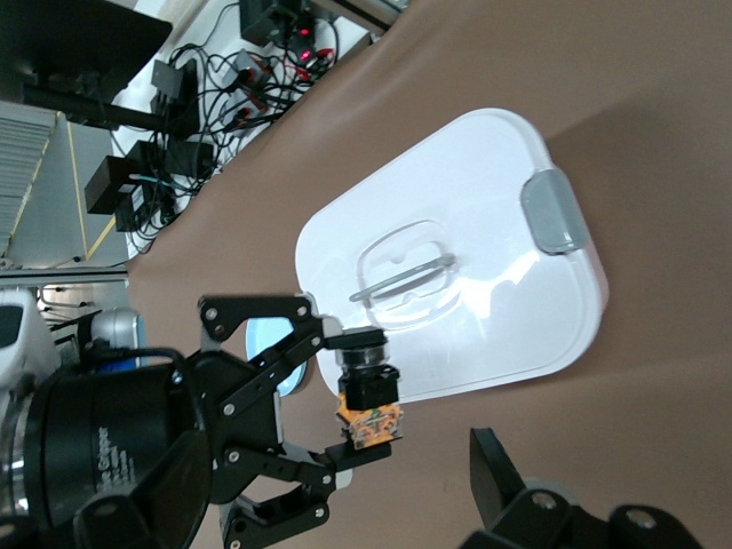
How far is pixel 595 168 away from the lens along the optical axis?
46.3 cm

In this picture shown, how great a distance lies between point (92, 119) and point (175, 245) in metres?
0.344

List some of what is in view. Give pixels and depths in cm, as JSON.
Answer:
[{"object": "switch", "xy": [370, 395], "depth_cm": 22.5}, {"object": "lid", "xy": [459, 264], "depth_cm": 40.3}]

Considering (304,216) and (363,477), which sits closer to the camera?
(363,477)

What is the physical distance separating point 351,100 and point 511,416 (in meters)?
0.516

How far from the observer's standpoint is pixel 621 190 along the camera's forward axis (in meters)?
0.447

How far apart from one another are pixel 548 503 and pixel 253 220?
859 mm

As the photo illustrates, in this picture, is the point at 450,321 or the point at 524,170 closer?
the point at 524,170

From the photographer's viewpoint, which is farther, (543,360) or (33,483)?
(543,360)

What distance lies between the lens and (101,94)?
1011mm

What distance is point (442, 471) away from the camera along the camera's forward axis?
1.981 feet

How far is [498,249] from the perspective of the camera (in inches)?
14.79

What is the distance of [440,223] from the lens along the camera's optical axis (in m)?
0.416

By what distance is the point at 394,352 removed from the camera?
0.459 metres

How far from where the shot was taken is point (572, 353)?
33.9 cm

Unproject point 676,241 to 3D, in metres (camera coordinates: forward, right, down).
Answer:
(0.417, 0.293, -0.033)

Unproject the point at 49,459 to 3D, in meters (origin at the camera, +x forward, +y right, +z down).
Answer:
(0.178, -0.130, 0.074)

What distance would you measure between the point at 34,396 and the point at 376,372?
0.153 metres
